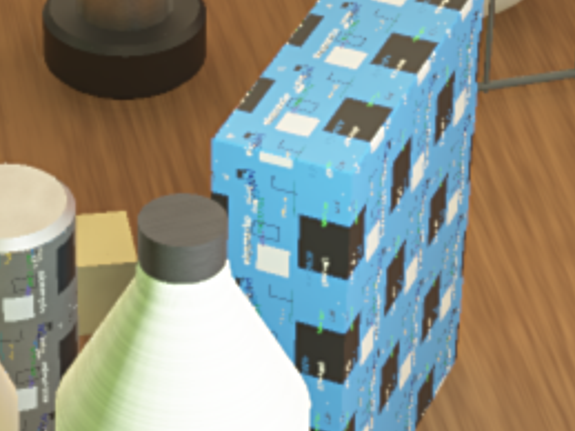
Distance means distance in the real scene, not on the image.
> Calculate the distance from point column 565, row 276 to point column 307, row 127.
0.32 metres
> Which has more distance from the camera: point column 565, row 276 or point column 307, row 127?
point column 565, row 276
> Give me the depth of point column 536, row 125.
1.55 metres
